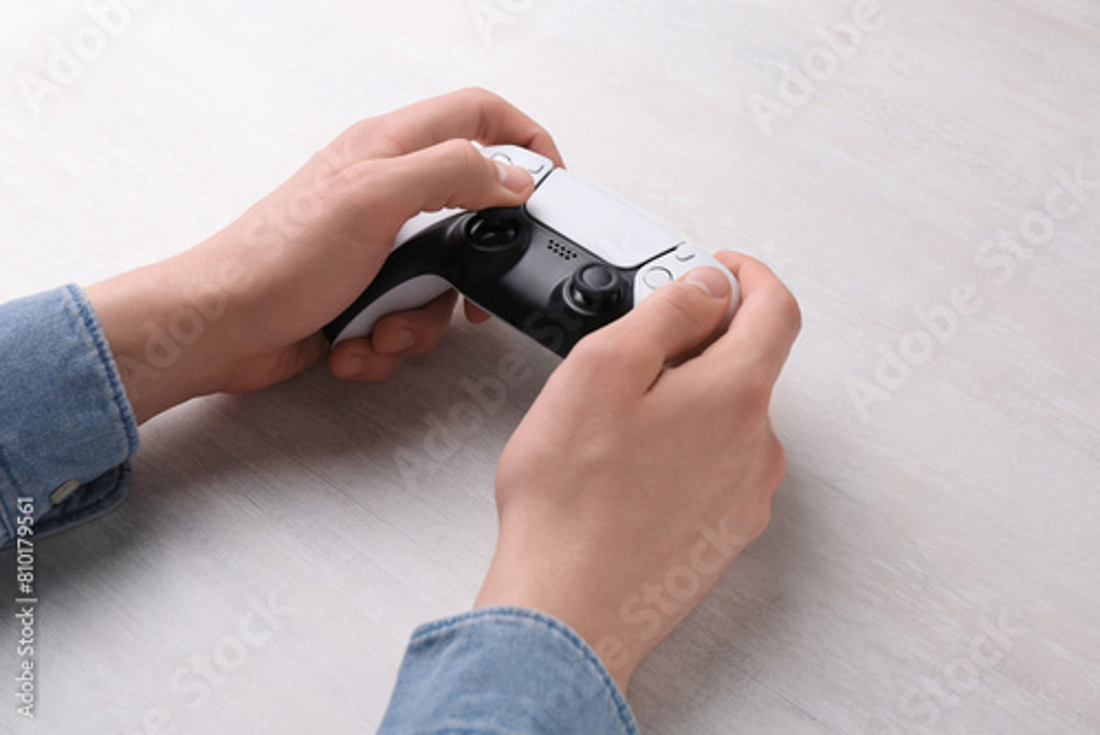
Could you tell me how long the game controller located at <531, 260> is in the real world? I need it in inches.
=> 5.8
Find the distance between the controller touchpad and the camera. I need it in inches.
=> 25.8
